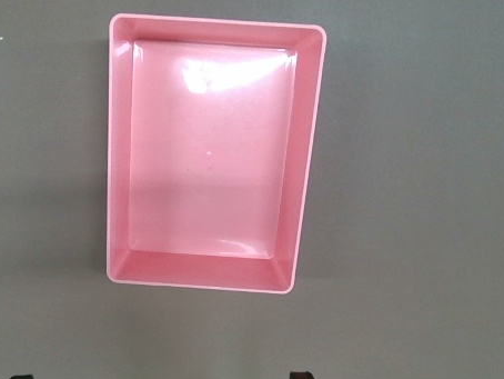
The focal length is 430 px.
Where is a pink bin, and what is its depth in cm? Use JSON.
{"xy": [214, 97], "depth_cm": 58.4}
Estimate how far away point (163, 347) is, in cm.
69.2
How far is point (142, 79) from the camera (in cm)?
58.2
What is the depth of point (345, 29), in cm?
55.5
